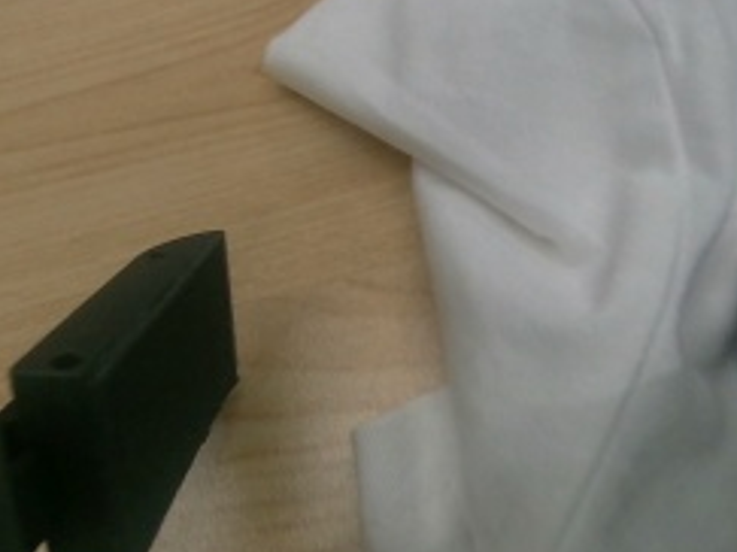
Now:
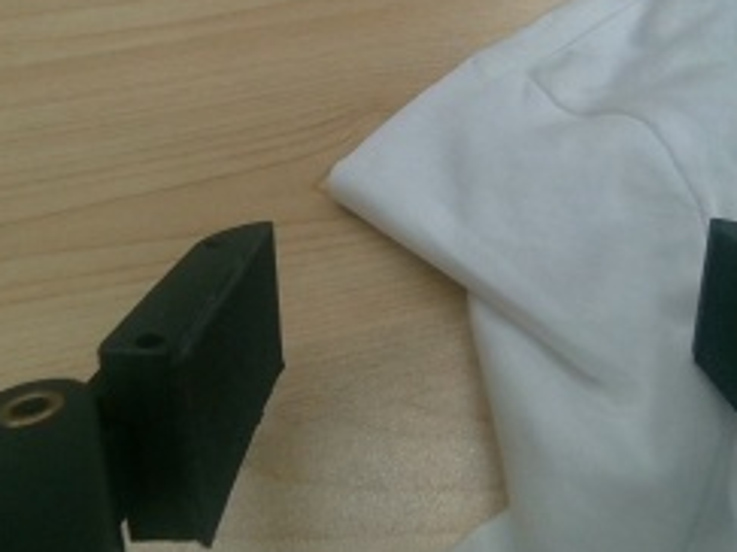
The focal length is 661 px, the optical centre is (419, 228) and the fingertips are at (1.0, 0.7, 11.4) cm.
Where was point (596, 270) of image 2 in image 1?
[546, 125]
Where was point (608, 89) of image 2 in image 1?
out of view
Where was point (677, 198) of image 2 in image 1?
[632, 31]
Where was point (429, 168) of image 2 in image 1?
[370, 36]
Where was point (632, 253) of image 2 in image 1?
[582, 97]
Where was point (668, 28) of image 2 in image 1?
out of view
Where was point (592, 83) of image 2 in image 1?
out of view
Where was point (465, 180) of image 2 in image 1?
[403, 39]
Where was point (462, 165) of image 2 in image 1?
[403, 27]
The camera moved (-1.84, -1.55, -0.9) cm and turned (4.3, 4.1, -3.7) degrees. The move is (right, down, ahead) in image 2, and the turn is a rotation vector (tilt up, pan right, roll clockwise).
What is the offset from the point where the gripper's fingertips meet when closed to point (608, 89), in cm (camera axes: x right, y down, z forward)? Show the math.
In image 1: out of view, so can't triangulate
Depth ~ 14.5 cm
Right of the camera = (x - centre x) * depth / focal length = (608 - 419) * 14.5 / 661 = 4.1 cm
Down from the camera = (y - centre y) * depth / focal length = (89 - 228) * 14.5 / 661 = -3.0 cm
Offset = (right, down, depth) - fingertips = (4.1, -3.0, 14.5) - (1.0, 0.7, 11.4) = (3.1, -3.7, 3.1) cm
Between the fingers? no
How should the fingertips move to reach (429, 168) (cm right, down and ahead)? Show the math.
In image 1: (370, 36)
Lens distortion: small
Without the rotation = (370, 36) rotated by (-4.3, -4.1, 3.7) degrees = (334, 83)
Shift in x = 334 - 429 = -95 px
Pixels from centre = 334 - 419 = -85 px
Depth = (focal length * move right - pixels from centre * move ahead) / shift = (661 * (-1.84) - (-85) * (-0.9)) / (-95) = (-1216.24 - 76.5) / (-95) = -1292.74 / (-95) = 13.6 cm
Right of the camera = (x - centre x) * depth / focal length = (429 - 419) * 13.6 / 661 = 0.2 cm
Down from the camera = (y - centre y) * depth / focal length = (168 - 228) * 13.6 / 661 = -1.2 cm
Offset = (right, down, depth) - fingertips = (0.2, -1.2, 13.6) - (1.0, 0.7, 11.4) = (-0.8, -1.9, 2.2) cm
Between the fingers? no
